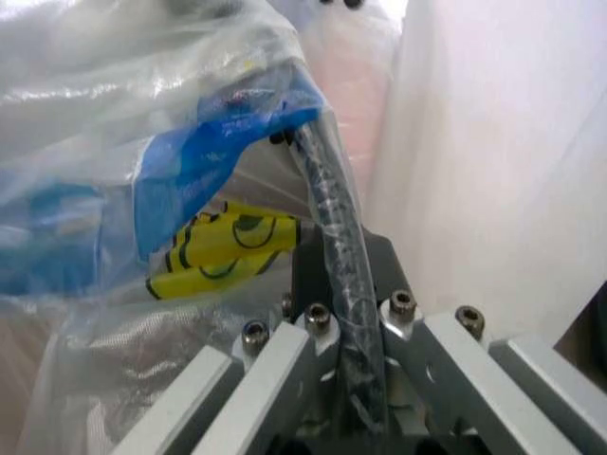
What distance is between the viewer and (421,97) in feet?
1.22

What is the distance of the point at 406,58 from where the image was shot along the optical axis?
0.36m

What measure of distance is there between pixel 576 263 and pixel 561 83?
0.623ft

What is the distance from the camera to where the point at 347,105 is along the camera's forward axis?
347mm

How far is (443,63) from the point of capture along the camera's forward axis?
35.0 cm

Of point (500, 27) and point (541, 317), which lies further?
point (541, 317)

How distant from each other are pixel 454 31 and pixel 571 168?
0.19 metres

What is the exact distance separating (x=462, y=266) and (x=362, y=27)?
0.30 m

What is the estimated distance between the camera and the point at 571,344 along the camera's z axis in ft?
2.00

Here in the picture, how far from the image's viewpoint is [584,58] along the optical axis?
31.4 cm

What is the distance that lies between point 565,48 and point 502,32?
0.06 metres

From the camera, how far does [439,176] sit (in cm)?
40.5

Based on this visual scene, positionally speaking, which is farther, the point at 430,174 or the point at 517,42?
the point at 430,174

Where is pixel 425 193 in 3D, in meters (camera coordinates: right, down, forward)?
(0.171, -0.038, 0.421)

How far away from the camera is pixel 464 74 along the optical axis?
348mm

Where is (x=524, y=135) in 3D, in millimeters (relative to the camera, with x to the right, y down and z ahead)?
(264, -84, 358)

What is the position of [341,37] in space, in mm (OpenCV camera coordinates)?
(43, -153, 323)

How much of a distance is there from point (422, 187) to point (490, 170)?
3.23 inches

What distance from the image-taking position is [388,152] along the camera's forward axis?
1.343ft

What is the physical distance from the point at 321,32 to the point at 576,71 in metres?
0.27

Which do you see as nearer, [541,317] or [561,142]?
[561,142]
